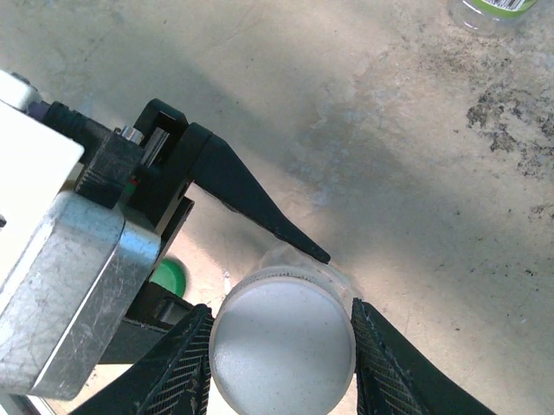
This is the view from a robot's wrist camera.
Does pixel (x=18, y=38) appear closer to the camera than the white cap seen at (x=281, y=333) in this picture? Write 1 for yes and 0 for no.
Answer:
0
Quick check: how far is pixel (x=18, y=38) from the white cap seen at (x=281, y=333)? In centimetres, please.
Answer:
Approx. 40.2 cm.
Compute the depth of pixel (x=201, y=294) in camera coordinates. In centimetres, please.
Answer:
Approx. 25.8 cm.
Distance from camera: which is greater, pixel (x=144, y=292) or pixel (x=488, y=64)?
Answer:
Pixel (x=488, y=64).
